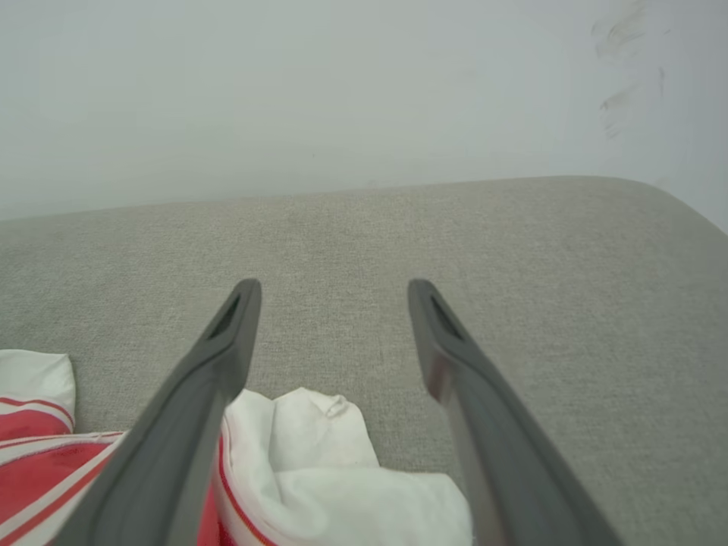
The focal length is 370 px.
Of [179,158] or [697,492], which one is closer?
[697,492]

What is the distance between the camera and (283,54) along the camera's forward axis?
0.48 m

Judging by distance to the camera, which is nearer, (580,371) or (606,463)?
(606,463)

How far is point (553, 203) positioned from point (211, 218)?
0.35 m

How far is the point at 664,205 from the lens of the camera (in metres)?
0.38

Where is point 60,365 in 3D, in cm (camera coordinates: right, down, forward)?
(-20.9, 6.4, 23.2)

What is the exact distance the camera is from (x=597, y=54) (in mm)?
493

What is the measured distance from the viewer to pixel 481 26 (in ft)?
1.55

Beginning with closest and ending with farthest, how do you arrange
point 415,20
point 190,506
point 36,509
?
point 190,506 → point 36,509 → point 415,20

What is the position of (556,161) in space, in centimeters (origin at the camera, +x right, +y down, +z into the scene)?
(29.3, -17.2, 58.8)

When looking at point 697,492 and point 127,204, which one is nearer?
point 697,492

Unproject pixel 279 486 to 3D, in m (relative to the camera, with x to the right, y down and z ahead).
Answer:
(-0.042, 0.106, 0.179)

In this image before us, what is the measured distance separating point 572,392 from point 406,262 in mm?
143

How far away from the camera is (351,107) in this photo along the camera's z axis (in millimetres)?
530

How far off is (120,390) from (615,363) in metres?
0.31

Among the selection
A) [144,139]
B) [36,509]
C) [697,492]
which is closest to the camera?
[36,509]

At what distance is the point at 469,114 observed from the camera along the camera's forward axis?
0.54 metres

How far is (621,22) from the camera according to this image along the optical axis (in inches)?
18.51

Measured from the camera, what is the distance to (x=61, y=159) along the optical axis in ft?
1.86

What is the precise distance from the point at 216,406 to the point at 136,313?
0.805 feet

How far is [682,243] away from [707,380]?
0.15m

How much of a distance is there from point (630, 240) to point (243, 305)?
350 mm

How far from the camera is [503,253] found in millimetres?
312
